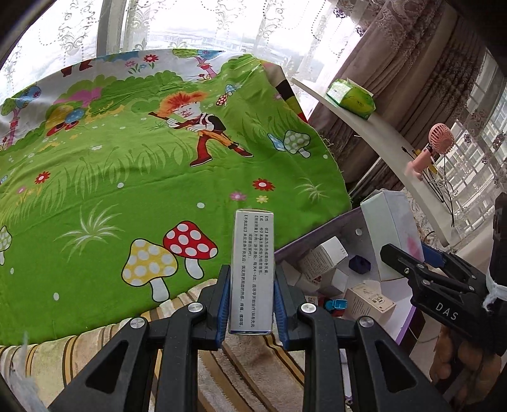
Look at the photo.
How wide does the slim medicine carton measure?
Answer: 24mm
Depth to the cartoon cloth, please.
A. 42mm
B. 241mm
C. 135mm
D. 76mm
Answer: B
i need the depth for the slim medicine carton
A. 61mm
B. 104mm
Answer: B
